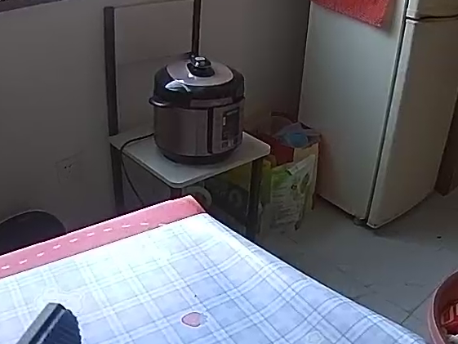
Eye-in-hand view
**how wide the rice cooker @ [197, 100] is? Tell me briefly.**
Something like 0.26 metres.

